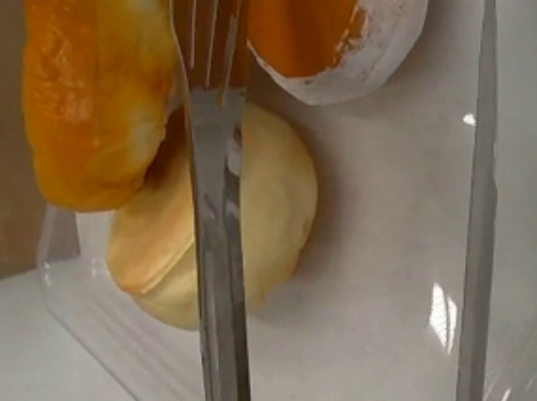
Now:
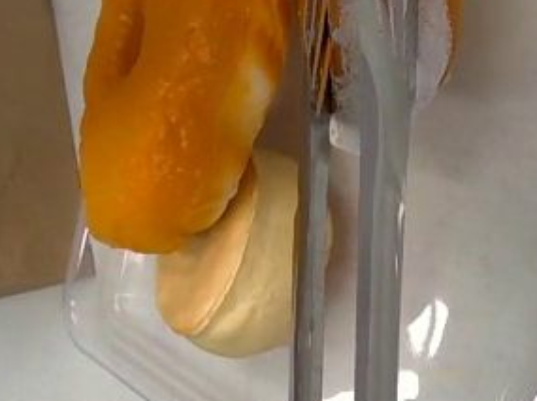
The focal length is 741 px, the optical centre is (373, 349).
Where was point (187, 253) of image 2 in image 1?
[138, 211]
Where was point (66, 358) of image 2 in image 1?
[56, 343]
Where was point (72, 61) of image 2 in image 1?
hidden
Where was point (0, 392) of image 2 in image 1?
out of view
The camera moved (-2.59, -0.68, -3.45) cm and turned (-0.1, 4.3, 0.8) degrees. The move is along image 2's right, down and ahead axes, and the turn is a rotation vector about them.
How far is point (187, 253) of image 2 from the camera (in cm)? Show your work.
Same point in image 1: (138, 211)
Lens distortion: small
With the camera's turn undone = (138, 211) rotated by (0.1, -4.3, -0.8) degrees = (73, 210)
Shift in x = 73 − 187 = -114 px
Pixels from centre = 73 − 373 = -300 px
Depth = (focal length × move right − pixels from centre × move ahead) / shift = (741 × (-2.59) − (-300) × (-3.45)) / (-114) = (-1919.19 − 1035) / (-114) = -2954.19 / (-114) = 25.9 cm
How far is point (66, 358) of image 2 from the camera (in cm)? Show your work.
Same point in image 1: (56, 343)
Lens distortion: small
With the camera's turn undone = (56, 343) rotated by (0.1, -4.3, -0.8) degrees = (-12, 346)
Shift in x = -12 − 66 = -78 px
Pixels from centre = -12 − 373 = -385 px
Depth = (focal length × move right − pixels from centre × move ahead) / shift = (741 × (-2.59) − (-385) × (-3.45)) / (-78) = (-1919.19 − 1328.25) / (-78) = -3247.44 / (-78) = 41.6 cm
